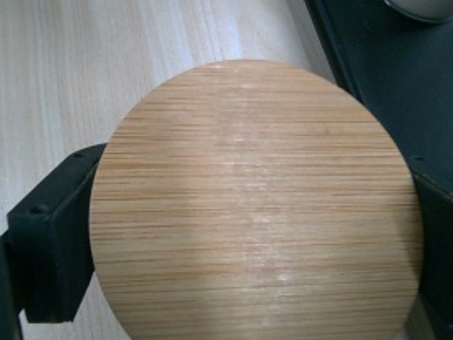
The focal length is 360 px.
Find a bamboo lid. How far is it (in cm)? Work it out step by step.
Location: (256, 198)
Endpoints: (92, 199), (415, 199)
Apparent size = 415 − 92 = 323 px
True size ≈ 6.9 cm
Depth = focal length × true size / apparent size = 360 × 6.9 / 323 = 7.7 cm
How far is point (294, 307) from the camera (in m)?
0.072
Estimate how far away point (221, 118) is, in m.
0.076
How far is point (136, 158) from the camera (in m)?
0.074
